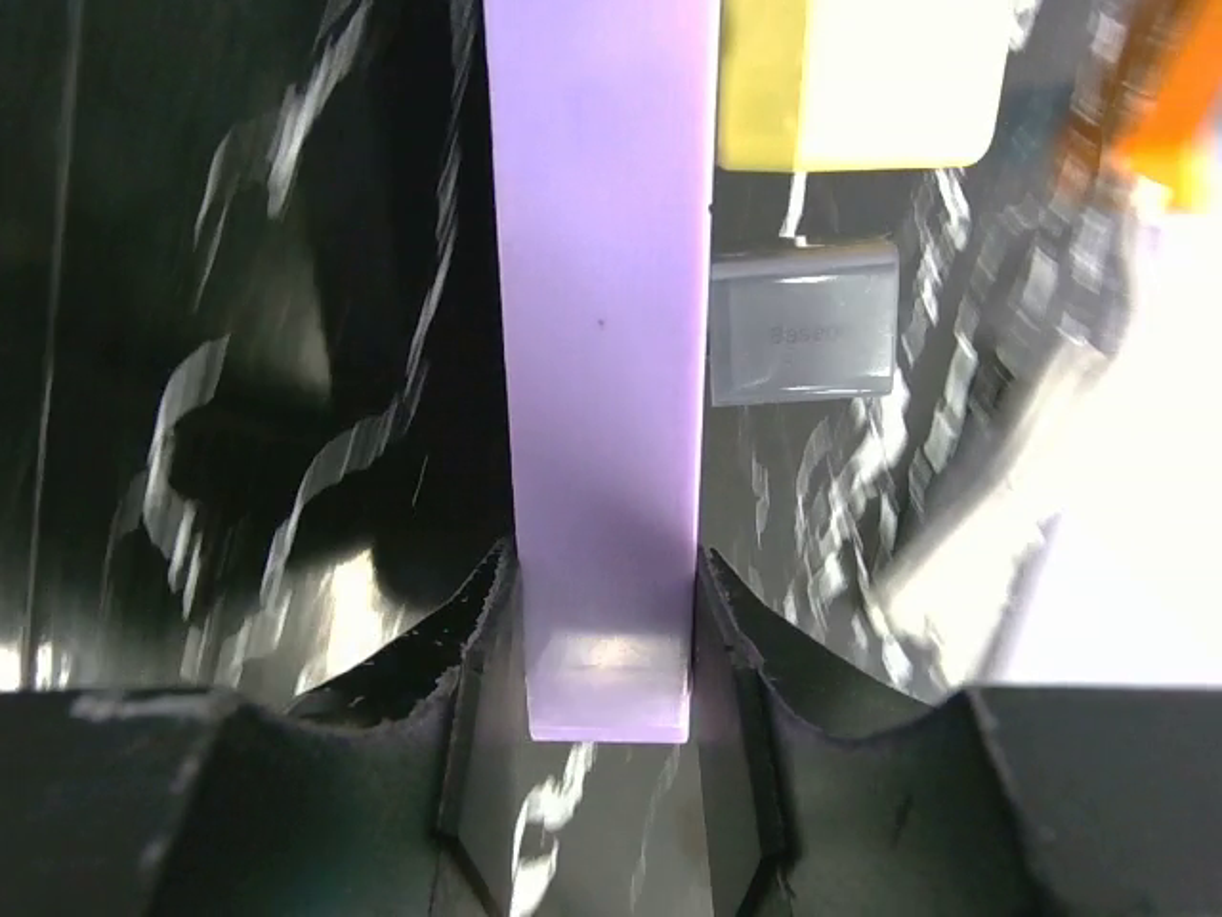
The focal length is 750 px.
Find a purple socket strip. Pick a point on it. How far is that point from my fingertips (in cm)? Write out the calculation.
Where the fingertips would meet: at (609, 564), depth ≈ 14.9 cm
Purple socket strip: at (604, 85), depth ≈ 10.1 cm
Forward = object depth − fingertip depth = 10.1 − 14.9 = -4.8 cm
Right of the fingertips ≈ 0.0 cm
Down from the fingertips ≈ -7.1 cm
Distance = √(forward² + right² + down²) = √((-4.8)² + 0.0² + (-7.1)²) = 8.6 cm
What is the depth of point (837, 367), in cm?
14.2
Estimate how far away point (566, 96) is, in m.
0.102
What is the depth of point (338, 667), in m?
0.152
